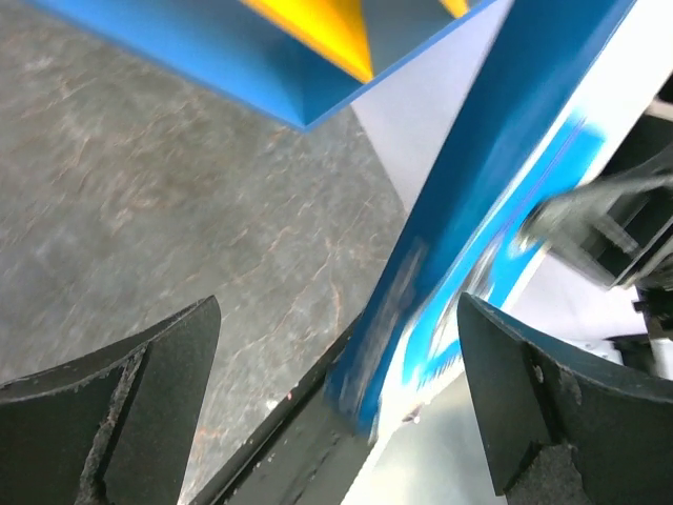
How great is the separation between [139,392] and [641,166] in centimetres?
25.1

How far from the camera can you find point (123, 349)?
94mm

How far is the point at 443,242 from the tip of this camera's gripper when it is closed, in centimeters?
4.3

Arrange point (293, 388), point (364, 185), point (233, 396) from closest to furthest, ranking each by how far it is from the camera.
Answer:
point (233, 396) < point (293, 388) < point (364, 185)

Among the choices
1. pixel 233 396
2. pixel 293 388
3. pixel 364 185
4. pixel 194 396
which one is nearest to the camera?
pixel 194 396

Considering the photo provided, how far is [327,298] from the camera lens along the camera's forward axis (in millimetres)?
553

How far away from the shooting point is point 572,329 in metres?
0.769

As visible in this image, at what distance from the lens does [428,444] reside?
2.021 feet

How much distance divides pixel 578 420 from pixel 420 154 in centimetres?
71.9

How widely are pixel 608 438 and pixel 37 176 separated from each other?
0.418 meters

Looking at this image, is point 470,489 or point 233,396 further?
point 470,489

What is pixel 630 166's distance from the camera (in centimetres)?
25.0

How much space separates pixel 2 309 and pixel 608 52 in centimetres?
38.7

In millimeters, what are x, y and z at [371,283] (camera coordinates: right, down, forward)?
(45, 45, 634)

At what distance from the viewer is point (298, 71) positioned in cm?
63.0

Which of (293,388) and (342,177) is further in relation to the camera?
(342,177)

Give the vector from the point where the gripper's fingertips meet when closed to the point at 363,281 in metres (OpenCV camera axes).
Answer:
(0.033, 0.022, 0.470)

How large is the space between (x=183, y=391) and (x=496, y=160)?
11.7cm

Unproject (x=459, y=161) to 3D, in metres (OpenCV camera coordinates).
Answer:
(0.039, -0.031, 0.138)

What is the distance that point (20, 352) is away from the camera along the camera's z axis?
30.0cm

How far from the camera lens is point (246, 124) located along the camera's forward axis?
537 millimetres

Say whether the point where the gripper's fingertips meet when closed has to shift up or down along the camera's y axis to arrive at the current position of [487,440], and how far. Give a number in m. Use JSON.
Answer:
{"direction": "down", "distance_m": 0.036}

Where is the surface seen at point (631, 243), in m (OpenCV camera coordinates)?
(0.160, -0.006, 0.226)

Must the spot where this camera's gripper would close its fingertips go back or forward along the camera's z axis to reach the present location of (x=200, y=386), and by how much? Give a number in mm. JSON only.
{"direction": "back", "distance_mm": 21}

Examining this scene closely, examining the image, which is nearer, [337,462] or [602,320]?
[337,462]

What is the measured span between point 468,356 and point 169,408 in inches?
3.58

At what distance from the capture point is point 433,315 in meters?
0.171
